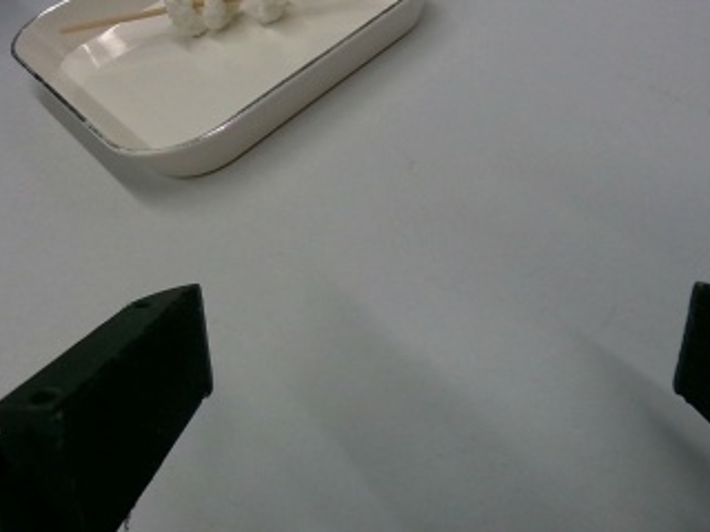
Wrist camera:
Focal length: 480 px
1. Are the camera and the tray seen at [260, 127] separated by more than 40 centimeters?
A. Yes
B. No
B.
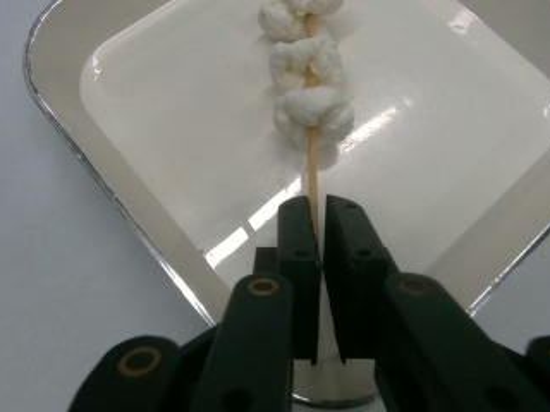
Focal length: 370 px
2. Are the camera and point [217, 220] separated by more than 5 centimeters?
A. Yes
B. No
A.
